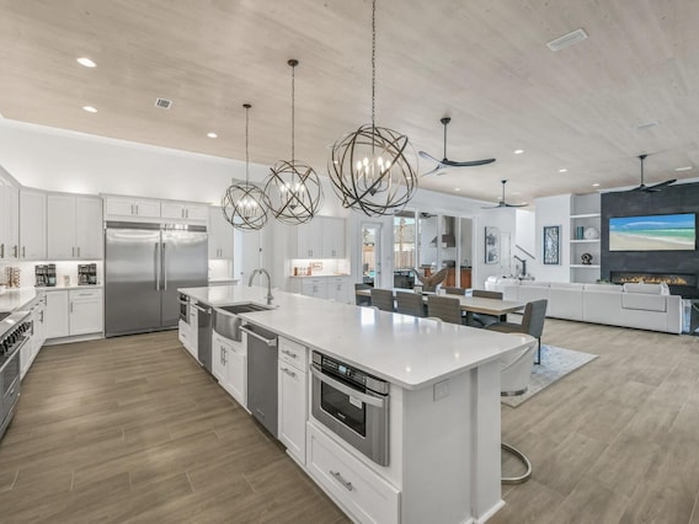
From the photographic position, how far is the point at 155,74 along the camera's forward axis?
3721 millimetres

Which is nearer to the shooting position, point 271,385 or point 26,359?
point 271,385

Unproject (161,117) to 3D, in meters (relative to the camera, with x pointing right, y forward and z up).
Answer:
(-2.46, 4.84, 1.89)

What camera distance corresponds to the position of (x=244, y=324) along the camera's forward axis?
3.13 metres

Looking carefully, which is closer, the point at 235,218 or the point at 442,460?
the point at 442,460

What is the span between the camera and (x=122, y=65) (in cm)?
356

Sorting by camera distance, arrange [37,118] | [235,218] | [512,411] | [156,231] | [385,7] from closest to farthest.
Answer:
[385,7] < [512,411] < [37,118] < [156,231] < [235,218]

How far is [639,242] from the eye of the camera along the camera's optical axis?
9676mm

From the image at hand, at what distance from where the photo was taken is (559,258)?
10774 millimetres

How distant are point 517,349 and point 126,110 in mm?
5073

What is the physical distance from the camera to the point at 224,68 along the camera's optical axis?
363 cm

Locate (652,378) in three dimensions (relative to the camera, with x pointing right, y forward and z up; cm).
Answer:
(339, 438, -130)

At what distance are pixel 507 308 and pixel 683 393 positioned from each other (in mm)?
1797

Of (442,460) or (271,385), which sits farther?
(271,385)

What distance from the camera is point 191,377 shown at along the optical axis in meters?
4.09

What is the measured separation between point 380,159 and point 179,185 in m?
5.12

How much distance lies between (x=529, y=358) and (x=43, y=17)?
4.48m

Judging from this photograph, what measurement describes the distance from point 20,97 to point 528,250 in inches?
599

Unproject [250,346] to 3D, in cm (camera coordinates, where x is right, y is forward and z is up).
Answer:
(-81, 304, -69)

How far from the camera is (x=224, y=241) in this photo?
22.9 ft

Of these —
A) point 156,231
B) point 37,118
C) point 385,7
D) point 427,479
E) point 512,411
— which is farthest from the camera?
point 156,231

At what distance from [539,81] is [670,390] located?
3.46m

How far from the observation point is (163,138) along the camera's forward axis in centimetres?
568
